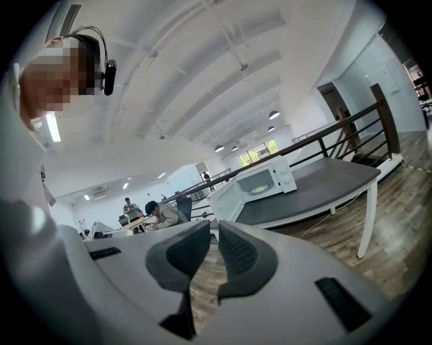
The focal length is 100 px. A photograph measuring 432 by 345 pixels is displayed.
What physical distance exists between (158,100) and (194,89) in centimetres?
123.2

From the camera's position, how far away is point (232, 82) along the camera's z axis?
298.5 cm

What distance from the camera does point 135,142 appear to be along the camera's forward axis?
3402 millimetres

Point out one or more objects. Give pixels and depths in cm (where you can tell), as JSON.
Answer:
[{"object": "open microwave", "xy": [267, 179]}, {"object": "plate", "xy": [257, 191], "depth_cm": 86.4}]

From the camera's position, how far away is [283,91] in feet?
12.123

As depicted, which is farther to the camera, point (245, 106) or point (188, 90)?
point (245, 106)

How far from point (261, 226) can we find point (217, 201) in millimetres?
311

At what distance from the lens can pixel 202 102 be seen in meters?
3.700

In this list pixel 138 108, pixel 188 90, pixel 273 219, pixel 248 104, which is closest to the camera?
pixel 273 219

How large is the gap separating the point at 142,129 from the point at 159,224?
3702mm

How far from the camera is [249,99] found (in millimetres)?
4199

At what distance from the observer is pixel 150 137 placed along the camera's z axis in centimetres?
399.2

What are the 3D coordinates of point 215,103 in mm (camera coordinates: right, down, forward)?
(34, -2948, 3918)

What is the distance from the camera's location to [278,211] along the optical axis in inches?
21.51

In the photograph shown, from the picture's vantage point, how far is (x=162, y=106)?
277.1 cm

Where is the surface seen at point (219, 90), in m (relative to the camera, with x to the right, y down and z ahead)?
(0.184, -3.116, 3.272)

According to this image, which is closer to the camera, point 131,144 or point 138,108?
point 138,108

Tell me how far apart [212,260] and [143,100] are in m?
4.026
